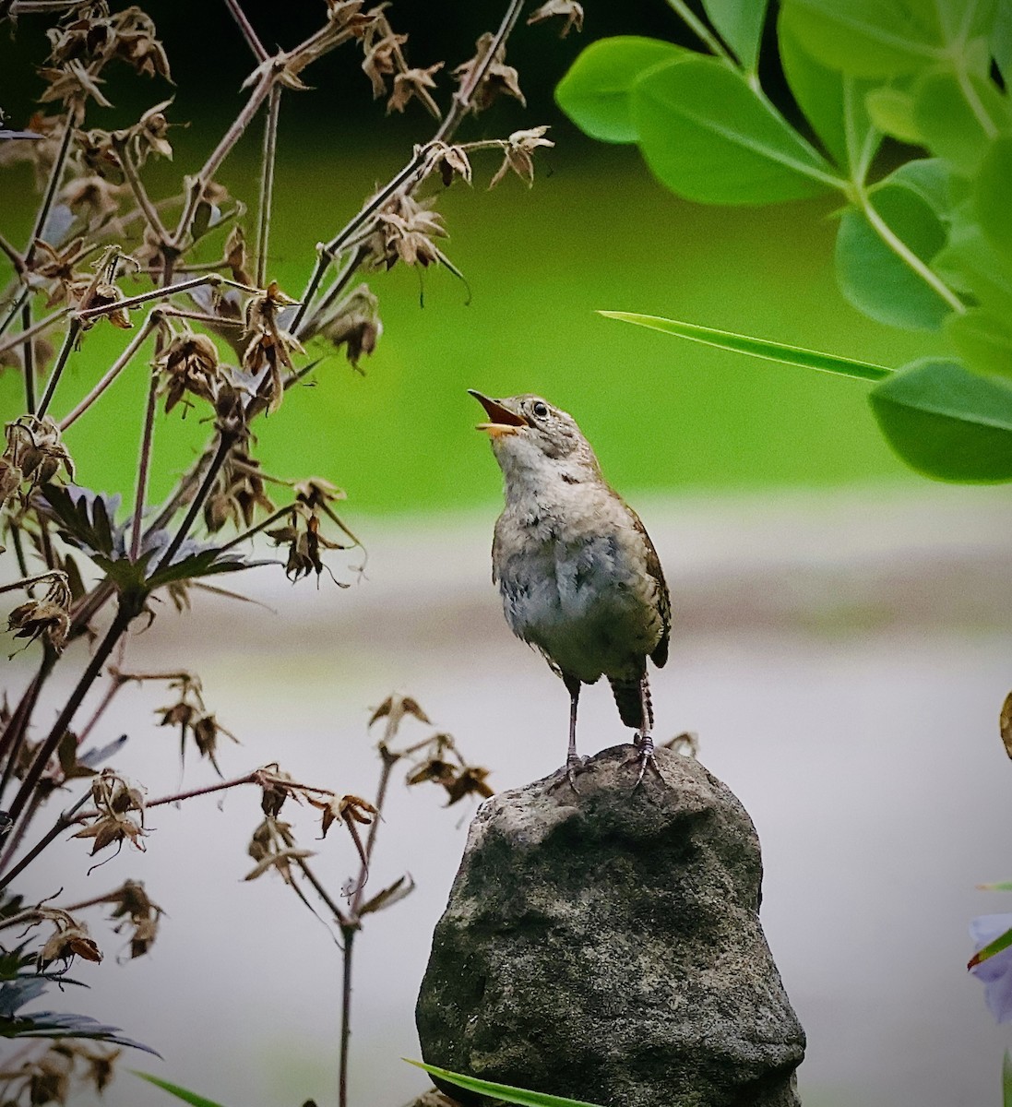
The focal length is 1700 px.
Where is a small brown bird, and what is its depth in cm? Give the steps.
Pixel: (576, 565)
Edges: (516, 397), (646, 768)
Apparent size = √((646 − 516)² + (768 − 397)²) = 393 px
Physical size ≈ 9.9 cm
Depth = focal length × physical size / apparent size = 1700 × 9.9 / 393 = 42.8 cm
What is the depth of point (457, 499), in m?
0.476
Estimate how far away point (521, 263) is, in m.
0.477
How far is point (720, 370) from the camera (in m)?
0.471
